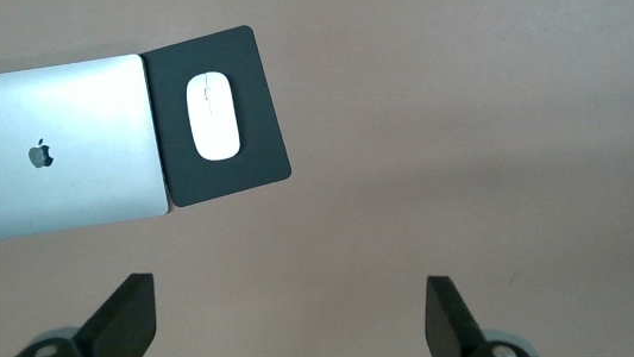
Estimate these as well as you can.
The actual length of the white oval mouse is close to 0.11m.
The white oval mouse has a width of 0.06m.
Looking through the camera, the shut silver laptop is about 0.59m away.
